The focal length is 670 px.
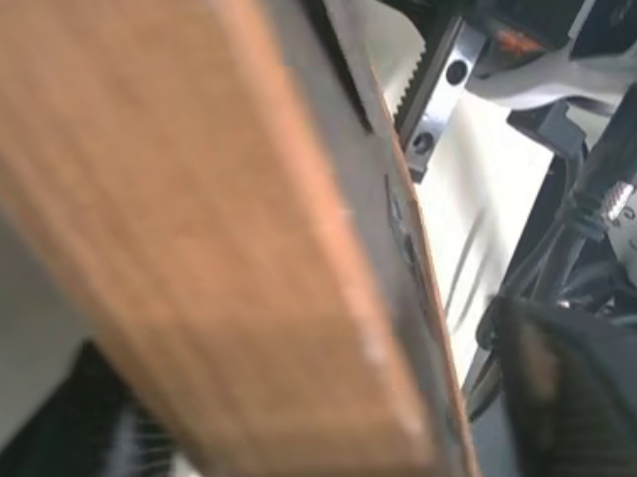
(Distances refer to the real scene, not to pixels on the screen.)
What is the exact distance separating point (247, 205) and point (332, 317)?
0.040 feet

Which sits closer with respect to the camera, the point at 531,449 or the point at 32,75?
the point at 32,75

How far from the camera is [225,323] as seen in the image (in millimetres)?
58

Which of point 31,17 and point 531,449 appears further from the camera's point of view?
point 531,449

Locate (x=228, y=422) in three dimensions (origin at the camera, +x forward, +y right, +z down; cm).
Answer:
(6.4, -0.9, 1.8)

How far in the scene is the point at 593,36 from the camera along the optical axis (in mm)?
141

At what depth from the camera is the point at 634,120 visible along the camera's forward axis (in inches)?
5.66

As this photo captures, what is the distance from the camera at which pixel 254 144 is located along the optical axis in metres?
0.053

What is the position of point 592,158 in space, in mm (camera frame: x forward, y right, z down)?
(154, 62, -18)

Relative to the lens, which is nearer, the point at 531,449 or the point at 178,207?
the point at 178,207

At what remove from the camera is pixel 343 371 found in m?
0.060

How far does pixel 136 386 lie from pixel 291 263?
2.1 cm

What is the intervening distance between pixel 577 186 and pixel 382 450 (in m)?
0.112

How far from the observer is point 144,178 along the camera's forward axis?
5.3cm

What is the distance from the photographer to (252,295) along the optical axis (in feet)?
0.187

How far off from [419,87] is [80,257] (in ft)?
0.408

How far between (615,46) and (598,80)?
0.024m

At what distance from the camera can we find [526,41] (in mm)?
153

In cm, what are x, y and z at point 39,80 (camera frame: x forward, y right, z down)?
(5.0, -2.1, -1.2)

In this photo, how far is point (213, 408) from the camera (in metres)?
0.063

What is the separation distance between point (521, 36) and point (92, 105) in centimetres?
12.4
